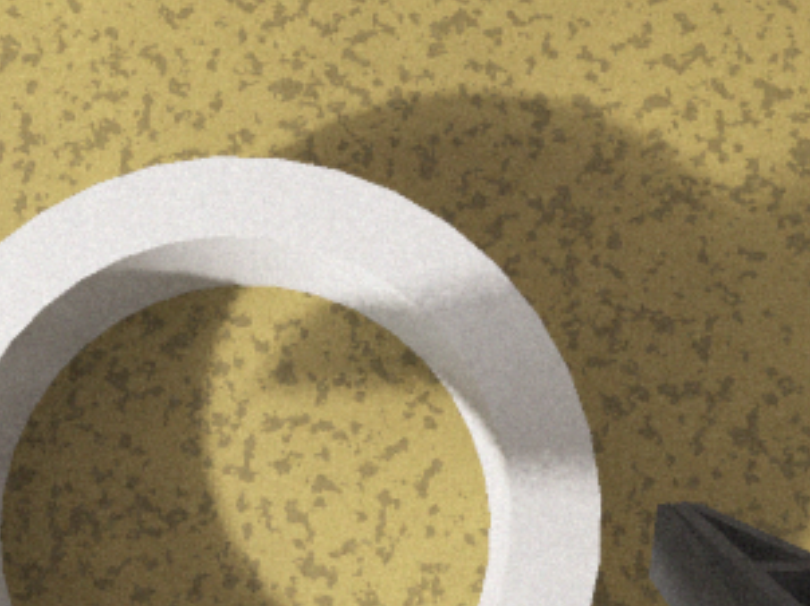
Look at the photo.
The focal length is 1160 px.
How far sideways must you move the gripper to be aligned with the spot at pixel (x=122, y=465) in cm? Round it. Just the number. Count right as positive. -1
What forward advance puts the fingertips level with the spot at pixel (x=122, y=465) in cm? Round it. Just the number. 5
